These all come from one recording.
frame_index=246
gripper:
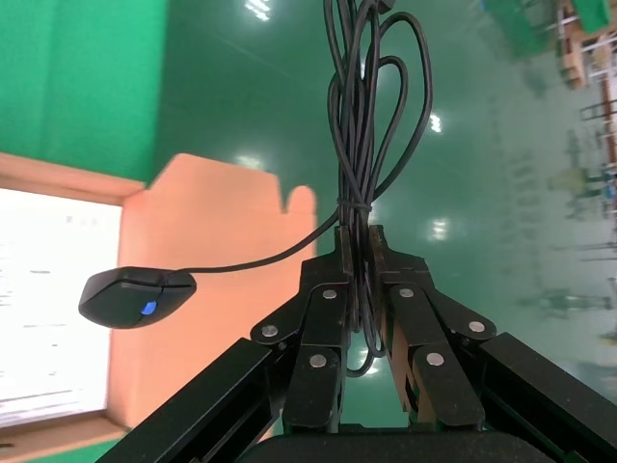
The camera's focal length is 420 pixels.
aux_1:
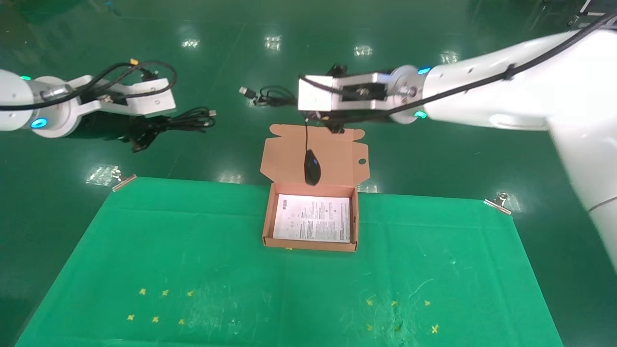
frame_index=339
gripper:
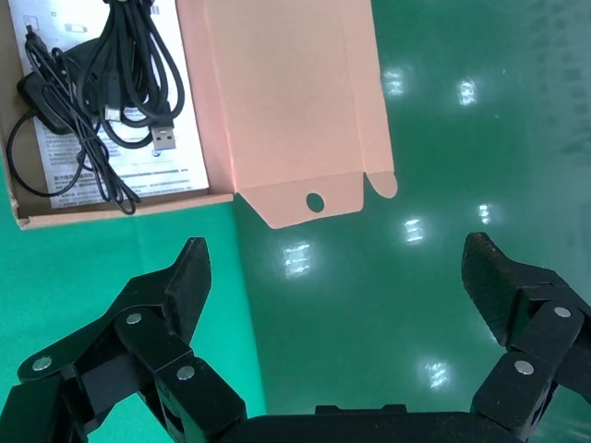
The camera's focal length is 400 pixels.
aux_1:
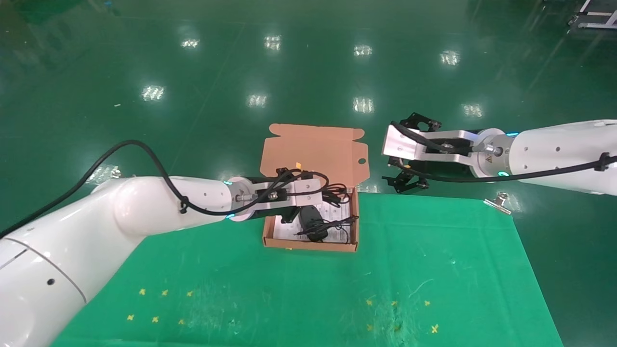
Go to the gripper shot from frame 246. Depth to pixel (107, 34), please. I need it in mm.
490
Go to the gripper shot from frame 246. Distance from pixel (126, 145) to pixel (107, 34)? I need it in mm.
128
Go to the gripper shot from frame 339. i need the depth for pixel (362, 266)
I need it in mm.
589
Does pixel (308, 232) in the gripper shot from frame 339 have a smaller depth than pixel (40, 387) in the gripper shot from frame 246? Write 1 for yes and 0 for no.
0
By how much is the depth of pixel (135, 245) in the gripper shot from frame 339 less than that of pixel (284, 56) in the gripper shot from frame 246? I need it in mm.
299
